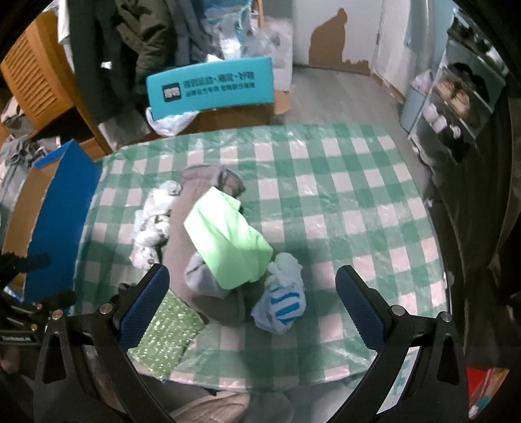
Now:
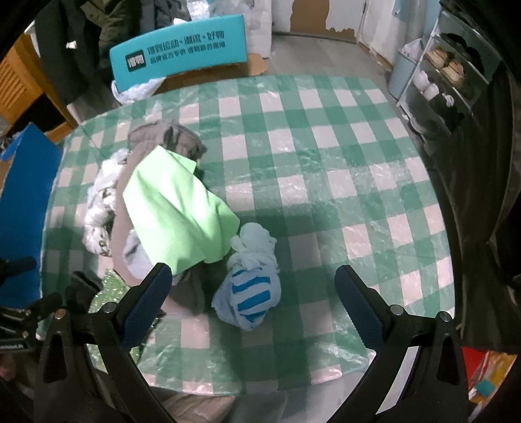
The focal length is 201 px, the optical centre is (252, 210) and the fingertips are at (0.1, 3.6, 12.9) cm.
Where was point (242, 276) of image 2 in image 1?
[279, 292]
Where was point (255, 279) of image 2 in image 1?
[289, 294]
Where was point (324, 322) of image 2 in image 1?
[336, 331]
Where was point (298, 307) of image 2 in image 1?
[316, 319]
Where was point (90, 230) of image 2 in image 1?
[140, 249]
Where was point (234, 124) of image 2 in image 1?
[268, 168]
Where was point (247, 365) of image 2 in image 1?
[275, 363]
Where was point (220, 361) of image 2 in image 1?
[253, 360]
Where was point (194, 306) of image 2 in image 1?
[236, 315]
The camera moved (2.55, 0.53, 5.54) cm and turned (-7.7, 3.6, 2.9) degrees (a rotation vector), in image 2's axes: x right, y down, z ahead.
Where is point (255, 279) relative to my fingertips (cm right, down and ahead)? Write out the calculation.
Match in image 1: (289, 294)
Lens distortion: too large to triangulate
Depth by eye ≈ 14.2 cm
Right of the camera ≈ 0.3 cm
Down from the camera ≈ 5.1 cm
Offset = (right, down, depth) - fingertips = (0.3, 5.1, 14.2) - (0.1, 3.6, 12.9) = (0.2, 1.5, 1.3) cm
Would closing now pinch that exact spot? maybe
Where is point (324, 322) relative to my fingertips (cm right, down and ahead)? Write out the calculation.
Match in image 1: (336, 331)
Lens distortion: too large to triangulate
Depth by eye ≈ 15.8 cm
Right of the camera ≈ 6.8 cm
Down from the camera ≈ 10.5 cm
Offset = (right, down, depth) - fingertips = (6.8, 10.5, 15.8) - (0.1, 3.6, 12.9) = (6.7, 6.9, 2.9) cm
Would closing now pinch that exact spot? no
